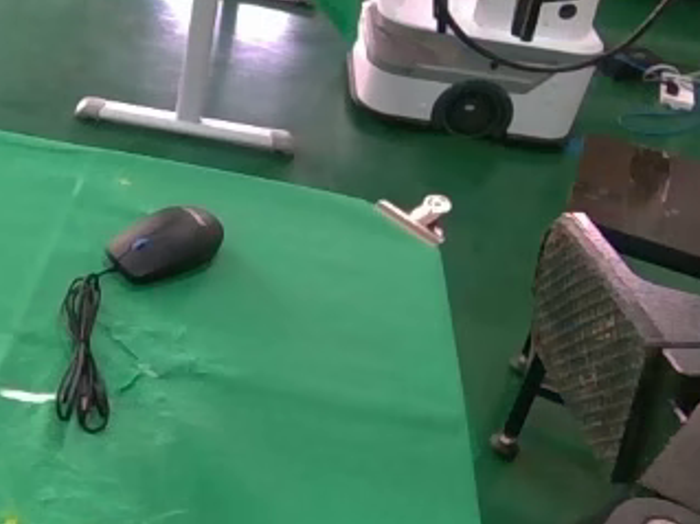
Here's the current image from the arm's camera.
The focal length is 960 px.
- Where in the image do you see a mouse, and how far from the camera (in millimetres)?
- (x=163, y=244), 779 millimeters
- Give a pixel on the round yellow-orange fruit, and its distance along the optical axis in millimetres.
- No round yellow-orange fruit in view, so I can't say.
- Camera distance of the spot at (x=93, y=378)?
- Looks like 678 millimeters.
